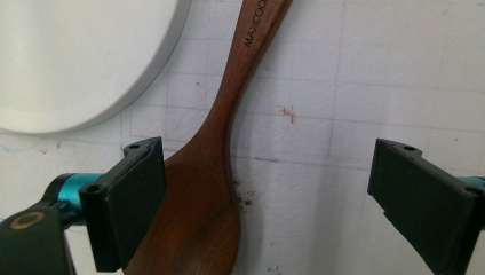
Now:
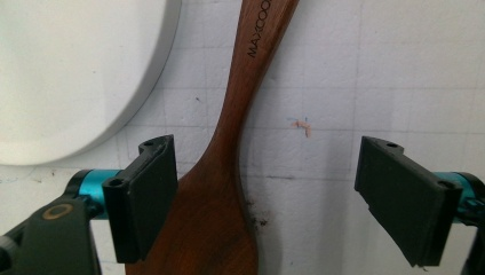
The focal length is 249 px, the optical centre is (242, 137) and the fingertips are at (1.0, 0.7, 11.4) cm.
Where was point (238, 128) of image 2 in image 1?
[231, 109]
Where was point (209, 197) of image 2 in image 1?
[200, 171]
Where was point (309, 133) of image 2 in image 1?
[294, 120]
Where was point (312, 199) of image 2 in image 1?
[294, 182]
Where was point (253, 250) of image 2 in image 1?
[236, 228]
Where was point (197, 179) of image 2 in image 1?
[190, 153]
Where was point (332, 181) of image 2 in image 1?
[312, 166]
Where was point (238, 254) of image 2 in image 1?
[222, 230]
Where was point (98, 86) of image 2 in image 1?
[111, 66]
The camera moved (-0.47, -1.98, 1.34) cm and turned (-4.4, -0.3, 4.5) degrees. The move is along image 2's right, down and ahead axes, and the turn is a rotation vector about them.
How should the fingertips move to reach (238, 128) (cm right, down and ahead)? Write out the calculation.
Same point in image 1: (231, 109)
Lens distortion: small
Without the rotation = (231, 109) rotated by (4.4, 0.3, -4.5) degrees = (229, 90)
Disparity in y = 90 − 128 = -38 px
Pixels from centre = 90 − 137 = -47 px
Depth = (focal length × move down − pixels from centre × move ahead) / disparity = (249 × (-1.98) − (-47) × 1.34) / (-38) = (-493.02 − (-62.98)) / (-38) = -430.04 / (-38) = 11.3 cm
Right of the camera = (x − centre x) × depth / focal length = (238 − 242) × 11.3 / 249 = -0.2 cm
Down from the camera = (y − centre y) × depth / focal length = (128 − 137) × 11.3 / 249 = -0.4 cm
Offset = (right, down, depth) − fingertips = (-0.2, -0.4, 11.3) − (1.0, 0.7, 11.4) = (-1.2, -1.1, -0.1) cm
Would the fingertips close on that exact spot? maybe
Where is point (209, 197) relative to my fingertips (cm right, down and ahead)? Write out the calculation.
Same point in image 1: (200, 171)
Lens distortion: small
Without the rotation = (200, 171) rotated by (4.4, 0.3, -4.5) degrees = (204, 155)
Disparity in y = 155 − 197 = -42 px
Pixels from centre = 155 − 137 = 18 px
Depth = (focal length × move down − pixels from centre × move ahead) / disparity = (249 × (-1.98) − 18 × 1.34) / (-42) = (-493.02 − 24.12) / (-42) = -517.14 / (-42) = 12.3 cm
Right of the camera = (x − centre x) × depth / focal length = (209 − 242) × 12.3 / 249 = -1.6 cm
Down from the camera = (y − centre y) × depth / focal length = (197 − 137) × 12.3 / 249 = 3.0 cm
Offset = (right, down, depth) − fingertips = (-1.6, 3.0, 12.3) − (1.0, 0.7, 11.4) = (-2.6, 2.3, 0.9) cm
Would the fingertips close on that exact spot? no
